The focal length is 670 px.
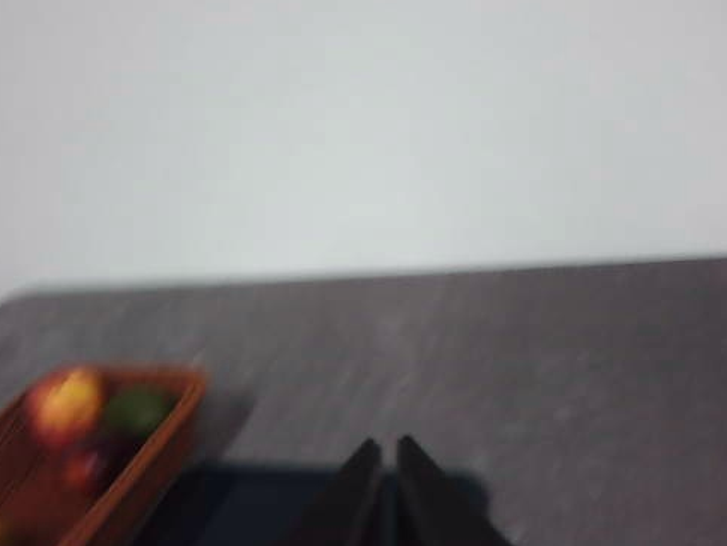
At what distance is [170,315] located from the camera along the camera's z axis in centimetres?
87.1

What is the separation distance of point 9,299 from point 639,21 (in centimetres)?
91.7

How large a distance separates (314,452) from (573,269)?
37.9 centimetres

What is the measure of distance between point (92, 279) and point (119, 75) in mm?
317

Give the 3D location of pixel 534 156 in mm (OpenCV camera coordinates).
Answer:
(186, -126, 735)

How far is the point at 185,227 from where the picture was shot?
906mm

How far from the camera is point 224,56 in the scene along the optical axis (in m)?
0.774

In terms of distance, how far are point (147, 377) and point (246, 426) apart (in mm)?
103

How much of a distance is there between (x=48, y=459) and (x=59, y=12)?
500 mm

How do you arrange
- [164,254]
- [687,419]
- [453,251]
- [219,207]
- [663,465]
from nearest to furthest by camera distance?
[663,465] < [687,419] < [453,251] < [219,207] < [164,254]

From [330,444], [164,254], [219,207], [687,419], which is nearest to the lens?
[687,419]

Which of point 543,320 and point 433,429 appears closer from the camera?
point 433,429

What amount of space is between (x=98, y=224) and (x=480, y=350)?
0.567 m

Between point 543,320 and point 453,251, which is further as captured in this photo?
point 453,251

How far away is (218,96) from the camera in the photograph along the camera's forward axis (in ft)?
2.625

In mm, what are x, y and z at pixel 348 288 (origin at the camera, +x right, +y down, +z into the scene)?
(-19, 20, 844)

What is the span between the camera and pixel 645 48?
65.6cm

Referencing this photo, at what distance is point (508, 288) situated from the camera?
2.515ft

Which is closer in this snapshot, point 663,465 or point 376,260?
point 663,465

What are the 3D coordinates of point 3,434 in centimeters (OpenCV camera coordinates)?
(-32.5, 14.6, 62.0)

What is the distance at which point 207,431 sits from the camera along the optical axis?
64.2 cm

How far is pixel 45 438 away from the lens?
2.048 ft

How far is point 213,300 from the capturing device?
887 mm
